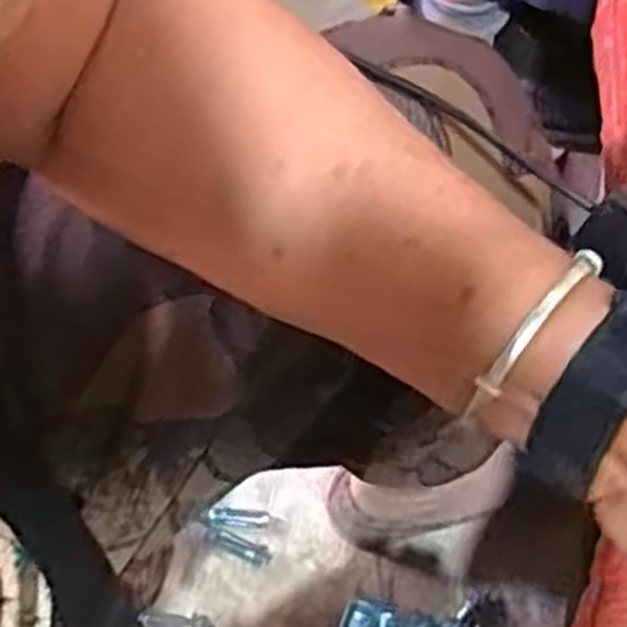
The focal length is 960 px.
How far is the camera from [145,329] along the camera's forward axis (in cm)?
39.4

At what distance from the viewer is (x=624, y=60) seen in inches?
16.66

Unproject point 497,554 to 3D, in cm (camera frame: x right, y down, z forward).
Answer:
(15.0, 19.4, 77.4)

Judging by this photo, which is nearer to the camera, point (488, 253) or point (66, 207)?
point (488, 253)

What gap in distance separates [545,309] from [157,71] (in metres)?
0.14

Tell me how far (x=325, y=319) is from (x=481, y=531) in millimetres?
515

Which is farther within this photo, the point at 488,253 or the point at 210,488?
the point at 210,488

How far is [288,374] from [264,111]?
0.447 ft

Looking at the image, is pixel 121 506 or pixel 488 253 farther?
pixel 121 506

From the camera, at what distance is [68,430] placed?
0.41 metres

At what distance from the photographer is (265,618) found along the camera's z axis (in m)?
0.80

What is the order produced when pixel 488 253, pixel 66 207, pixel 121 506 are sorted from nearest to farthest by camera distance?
1. pixel 488 253
2. pixel 66 207
3. pixel 121 506

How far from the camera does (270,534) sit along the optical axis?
815 mm

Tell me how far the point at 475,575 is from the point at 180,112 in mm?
579

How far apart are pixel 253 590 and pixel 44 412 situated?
1.434 feet

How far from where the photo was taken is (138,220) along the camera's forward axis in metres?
0.34

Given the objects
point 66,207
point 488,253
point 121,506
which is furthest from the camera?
point 121,506

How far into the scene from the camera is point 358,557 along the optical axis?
808 mm

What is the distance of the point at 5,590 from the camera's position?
38.9 centimetres

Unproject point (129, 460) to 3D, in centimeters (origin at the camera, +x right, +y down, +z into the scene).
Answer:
(-7.4, 6.0, 41.3)

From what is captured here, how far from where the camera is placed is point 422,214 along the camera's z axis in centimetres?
28.6

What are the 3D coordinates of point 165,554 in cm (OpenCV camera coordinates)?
(-11.7, 19.5, 81.8)

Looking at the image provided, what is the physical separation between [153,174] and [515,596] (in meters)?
0.58
